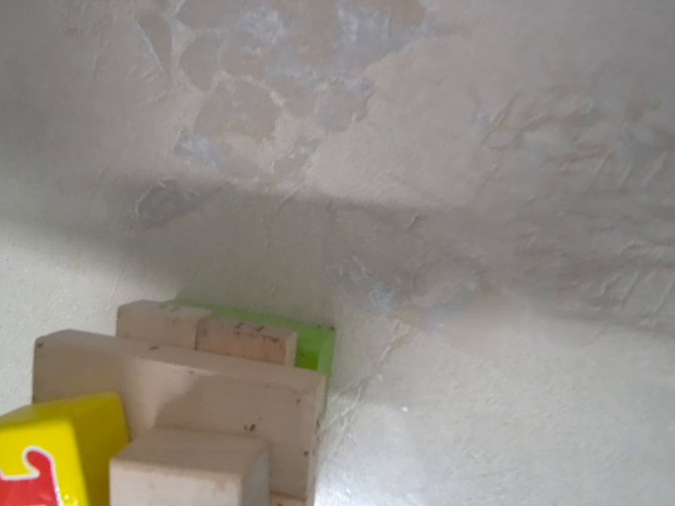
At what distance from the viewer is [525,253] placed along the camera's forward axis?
16.0 cm

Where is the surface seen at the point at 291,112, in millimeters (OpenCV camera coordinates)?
(-16, -44, 168)

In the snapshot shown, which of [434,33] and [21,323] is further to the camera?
[21,323]

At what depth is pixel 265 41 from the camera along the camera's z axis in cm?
16.9

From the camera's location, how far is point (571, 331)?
159mm

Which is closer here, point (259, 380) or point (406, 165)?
point (259, 380)

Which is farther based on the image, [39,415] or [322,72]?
[322,72]

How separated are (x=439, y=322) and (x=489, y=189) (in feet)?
0.136

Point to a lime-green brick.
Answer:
[311, 345]

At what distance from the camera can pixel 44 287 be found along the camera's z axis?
185 mm

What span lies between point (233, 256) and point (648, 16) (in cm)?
13.9

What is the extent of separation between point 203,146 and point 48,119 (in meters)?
0.064

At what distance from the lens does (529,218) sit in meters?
0.160

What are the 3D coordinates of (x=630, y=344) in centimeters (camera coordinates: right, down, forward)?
(8.4, 2.5, 15.7)

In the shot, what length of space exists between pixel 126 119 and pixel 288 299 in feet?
0.279

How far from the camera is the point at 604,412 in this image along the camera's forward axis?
0.159m

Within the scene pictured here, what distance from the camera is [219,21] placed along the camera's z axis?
17.1cm

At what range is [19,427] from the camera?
101 mm
